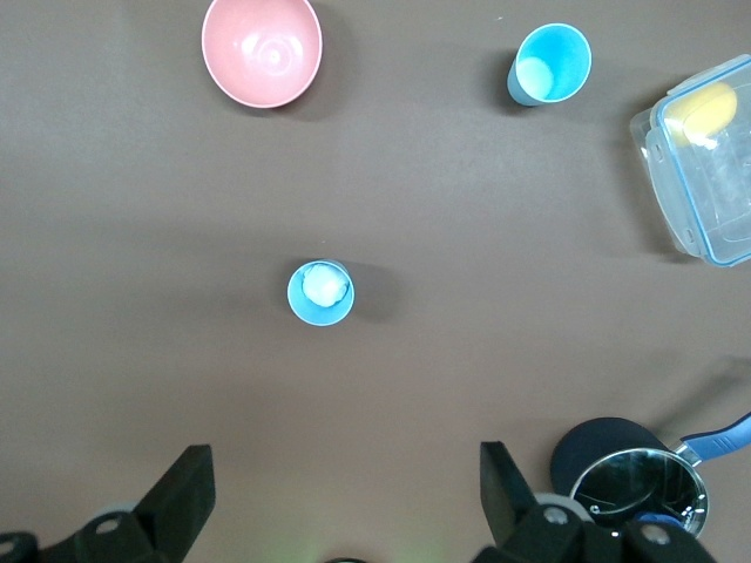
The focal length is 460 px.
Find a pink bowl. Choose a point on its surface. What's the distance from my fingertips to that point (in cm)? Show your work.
Where the fingertips would meet: at (348, 448), depth ≈ 16.4 cm
Pink bowl: at (262, 46), depth ≈ 53.6 cm
Ahead = object depth - fingertip depth = 53.6 - 16.4 = 37.2 cm
Right of the fingertips ≈ -12.7 cm
Down from the fingertips ≈ -34.2 cm
Straight-line distance = sqrt(ahead^2 + right^2 + down^2) = sqrt(37.2^2 + (-12.7)^2 + (-34.2)^2) = 52.1 cm
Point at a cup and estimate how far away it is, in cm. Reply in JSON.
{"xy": [552, 67], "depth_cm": 52.8}
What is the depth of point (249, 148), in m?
0.57
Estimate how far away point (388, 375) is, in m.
0.62
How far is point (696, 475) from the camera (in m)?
0.54
